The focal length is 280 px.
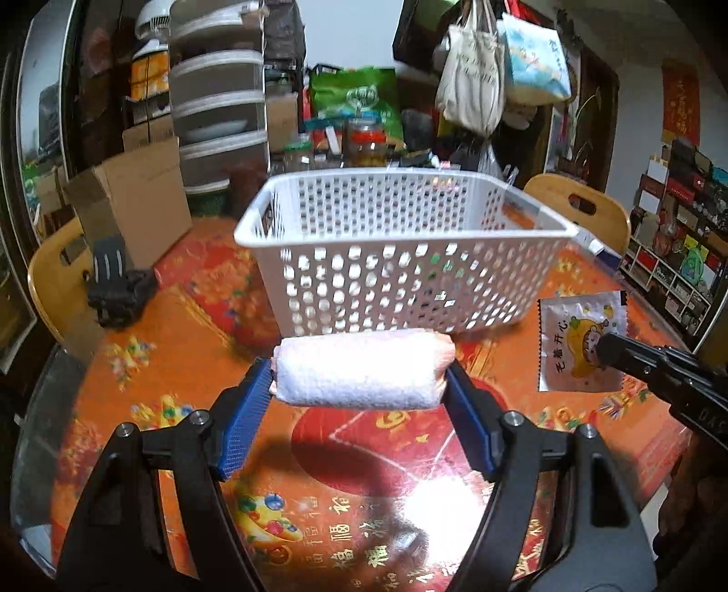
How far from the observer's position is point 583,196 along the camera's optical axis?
0.693m

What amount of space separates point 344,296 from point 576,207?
38.05 inches

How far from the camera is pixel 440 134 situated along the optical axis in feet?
4.152

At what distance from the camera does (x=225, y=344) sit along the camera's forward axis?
298 millimetres

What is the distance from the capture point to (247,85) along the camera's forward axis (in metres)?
0.482

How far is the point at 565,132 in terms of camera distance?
5.901ft

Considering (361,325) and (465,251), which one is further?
(361,325)

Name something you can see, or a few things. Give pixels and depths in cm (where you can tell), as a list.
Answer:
- white perforated basket [396,255]: 21.2 cm
- cardboard box [137,205]: 37.2 cm
- black stand [114,292]

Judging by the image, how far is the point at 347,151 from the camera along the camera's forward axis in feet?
2.355

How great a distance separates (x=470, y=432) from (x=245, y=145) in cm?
71.9

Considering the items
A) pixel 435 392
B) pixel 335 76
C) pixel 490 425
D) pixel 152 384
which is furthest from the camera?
pixel 335 76

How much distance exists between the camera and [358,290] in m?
0.235

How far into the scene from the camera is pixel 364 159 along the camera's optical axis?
705 millimetres

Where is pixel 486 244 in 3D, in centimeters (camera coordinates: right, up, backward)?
(10.9, 3.7, -21.7)

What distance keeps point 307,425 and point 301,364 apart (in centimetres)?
14.7

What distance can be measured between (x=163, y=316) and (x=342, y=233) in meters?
0.302

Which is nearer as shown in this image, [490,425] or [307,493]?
[490,425]

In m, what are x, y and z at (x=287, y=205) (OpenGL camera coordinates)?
(-0.101, 0.122, -0.388)
